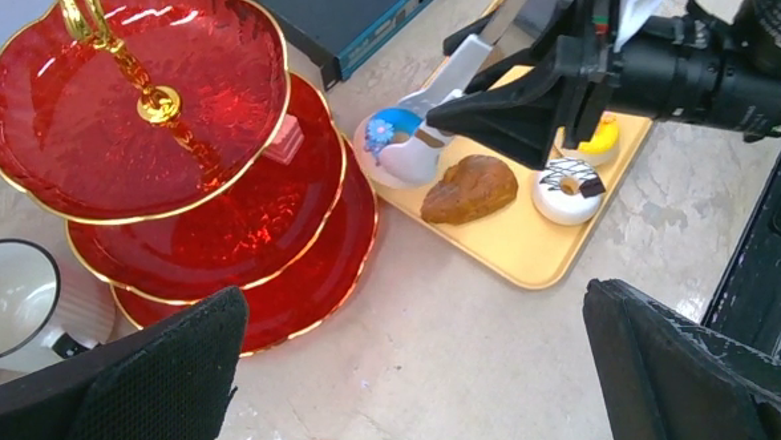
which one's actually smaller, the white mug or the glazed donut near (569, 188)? glazed donut
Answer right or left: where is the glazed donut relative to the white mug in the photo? right
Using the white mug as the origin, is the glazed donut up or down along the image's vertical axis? up
